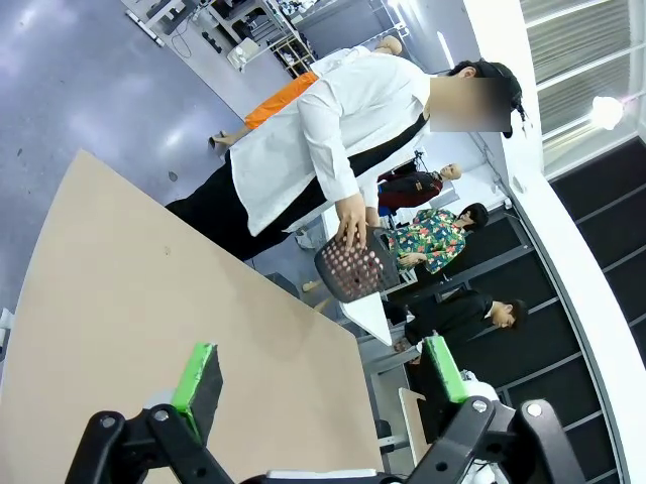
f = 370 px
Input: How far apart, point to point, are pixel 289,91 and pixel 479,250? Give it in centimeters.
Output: 382.7 cm
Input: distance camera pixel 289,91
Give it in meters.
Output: 2.760 m
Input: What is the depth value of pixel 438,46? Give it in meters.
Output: 4.285 m
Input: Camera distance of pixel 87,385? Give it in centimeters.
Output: 41.2 cm
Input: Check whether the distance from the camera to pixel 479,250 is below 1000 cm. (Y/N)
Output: Y
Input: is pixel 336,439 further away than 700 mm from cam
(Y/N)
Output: Y
